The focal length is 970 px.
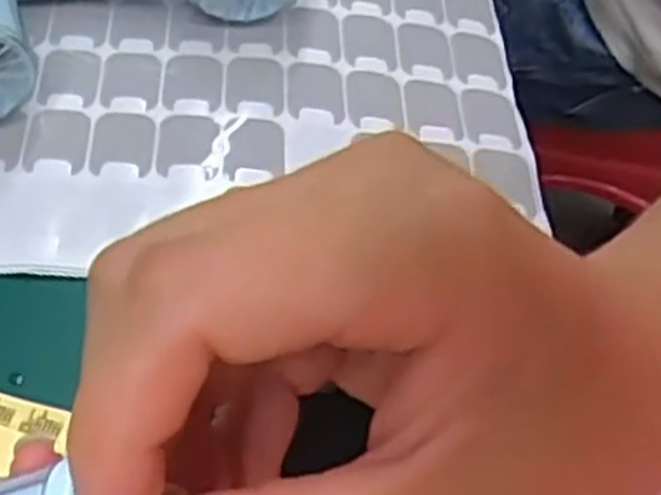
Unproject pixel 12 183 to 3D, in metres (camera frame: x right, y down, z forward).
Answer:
(-0.122, -0.024, 0.362)

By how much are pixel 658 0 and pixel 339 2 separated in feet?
1.103

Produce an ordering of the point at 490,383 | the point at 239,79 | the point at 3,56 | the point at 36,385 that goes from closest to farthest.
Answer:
the point at 490,383
the point at 36,385
the point at 3,56
the point at 239,79

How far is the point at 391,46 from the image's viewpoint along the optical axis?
44.2 cm

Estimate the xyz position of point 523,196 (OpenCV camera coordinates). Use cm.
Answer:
(7.8, -2.1, 40.8)

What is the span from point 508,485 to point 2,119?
0.281m

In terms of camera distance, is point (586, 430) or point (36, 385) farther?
point (36, 385)

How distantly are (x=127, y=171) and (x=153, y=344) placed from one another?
0.252 m

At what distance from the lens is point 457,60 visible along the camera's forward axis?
44.7 cm

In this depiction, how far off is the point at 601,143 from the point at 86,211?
1.865 feet

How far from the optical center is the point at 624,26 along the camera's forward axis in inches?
27.96

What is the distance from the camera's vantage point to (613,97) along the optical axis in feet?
2.510

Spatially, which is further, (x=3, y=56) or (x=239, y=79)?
(x=239, y=79)

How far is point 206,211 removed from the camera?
6.16 inches

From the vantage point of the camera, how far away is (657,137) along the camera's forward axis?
815mm

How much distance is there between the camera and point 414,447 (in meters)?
0.158

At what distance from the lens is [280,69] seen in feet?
1.362

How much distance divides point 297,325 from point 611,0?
0.623 m

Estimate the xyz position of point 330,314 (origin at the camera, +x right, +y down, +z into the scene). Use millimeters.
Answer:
(0, 9, 137)

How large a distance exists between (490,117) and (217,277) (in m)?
0.318

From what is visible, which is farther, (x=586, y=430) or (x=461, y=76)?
(x=461, y=76)

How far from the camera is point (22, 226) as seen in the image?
35.1cm

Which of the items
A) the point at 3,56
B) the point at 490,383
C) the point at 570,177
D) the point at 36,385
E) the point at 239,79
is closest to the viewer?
the point at 490,383
